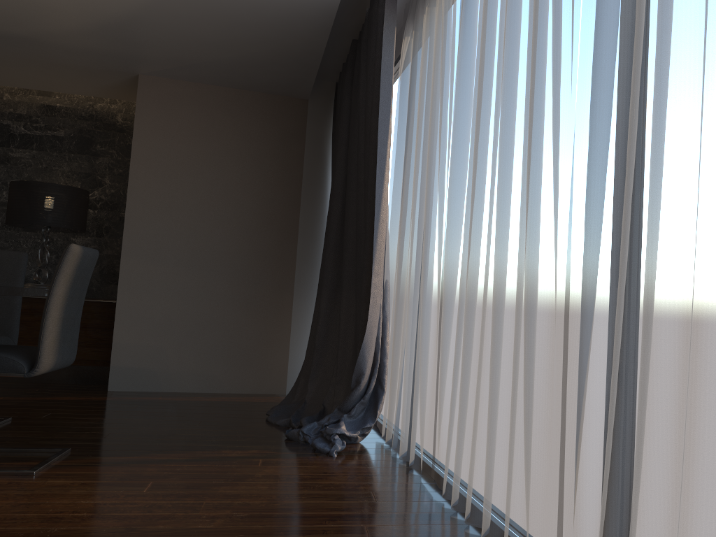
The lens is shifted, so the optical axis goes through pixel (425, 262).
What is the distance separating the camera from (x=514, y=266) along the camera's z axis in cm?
209

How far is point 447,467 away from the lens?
249 centimetres

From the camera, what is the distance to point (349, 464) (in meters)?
3.00

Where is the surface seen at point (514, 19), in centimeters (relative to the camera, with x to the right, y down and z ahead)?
(31, -86, 217)

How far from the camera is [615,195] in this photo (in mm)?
1548

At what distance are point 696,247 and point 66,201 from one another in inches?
209

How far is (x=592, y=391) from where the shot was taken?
1.54 meters

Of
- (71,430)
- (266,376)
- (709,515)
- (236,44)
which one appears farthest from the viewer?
(266,376)

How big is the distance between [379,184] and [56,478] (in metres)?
2.01

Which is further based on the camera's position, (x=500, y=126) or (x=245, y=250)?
(x=245, y=250)

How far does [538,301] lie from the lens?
1.86 meters

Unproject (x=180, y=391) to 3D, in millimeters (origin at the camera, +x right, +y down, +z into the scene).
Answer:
(-1938, 1024, 4865)

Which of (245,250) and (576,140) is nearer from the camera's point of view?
(576,140)

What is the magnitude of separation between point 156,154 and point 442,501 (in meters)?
3.75

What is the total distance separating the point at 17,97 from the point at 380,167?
4.22 metres

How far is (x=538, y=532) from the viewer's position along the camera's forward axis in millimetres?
1764

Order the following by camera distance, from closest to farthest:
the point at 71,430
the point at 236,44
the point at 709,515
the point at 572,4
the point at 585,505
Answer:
1. the point at 709,515
2. the point at 585,505
3. the point at 572,4
4. the point at 71,430
5. the point at 236,44

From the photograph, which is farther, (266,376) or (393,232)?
(266,376)

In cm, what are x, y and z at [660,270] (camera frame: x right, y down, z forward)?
(50, 2, 132)

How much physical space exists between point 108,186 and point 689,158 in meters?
5.64

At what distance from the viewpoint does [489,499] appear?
206 cm

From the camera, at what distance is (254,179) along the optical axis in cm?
511

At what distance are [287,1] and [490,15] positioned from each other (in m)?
1.65
